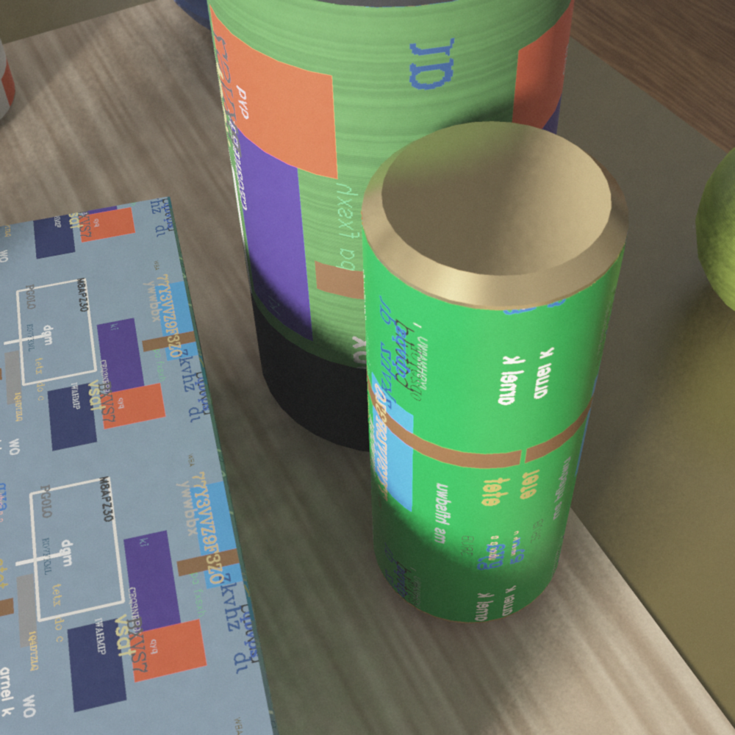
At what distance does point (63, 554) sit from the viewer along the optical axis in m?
0.245

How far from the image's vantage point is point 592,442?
0.351 metres

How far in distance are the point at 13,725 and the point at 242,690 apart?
0.044 metres

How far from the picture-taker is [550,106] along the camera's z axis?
27.6 centimetres

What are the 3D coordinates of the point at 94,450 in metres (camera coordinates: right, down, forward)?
(-0.063, 0.019, 0.262)

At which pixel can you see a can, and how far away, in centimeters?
[483, 357], 22.2 centimeters

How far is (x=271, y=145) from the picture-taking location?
0.270 metres

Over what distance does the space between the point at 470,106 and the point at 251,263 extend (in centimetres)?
9.3

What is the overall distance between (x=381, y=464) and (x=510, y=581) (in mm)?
49

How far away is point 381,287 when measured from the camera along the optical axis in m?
0.225

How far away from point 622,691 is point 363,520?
0.283ft

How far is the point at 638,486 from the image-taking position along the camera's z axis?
1.116 feet

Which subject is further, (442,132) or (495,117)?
(495,117)

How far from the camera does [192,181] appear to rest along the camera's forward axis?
1.414 feet

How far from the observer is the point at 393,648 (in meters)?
0.308

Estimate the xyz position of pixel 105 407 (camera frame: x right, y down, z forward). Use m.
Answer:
(-0.062, 0.009, 0.270)

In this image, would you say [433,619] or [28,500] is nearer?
[28,500]

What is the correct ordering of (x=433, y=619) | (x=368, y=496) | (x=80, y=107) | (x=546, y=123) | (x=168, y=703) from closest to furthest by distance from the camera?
(x=168, y=703) < (x=546, y=123) < (x=433, y=619) < (x=368, y=496) < (x=80, y=107)
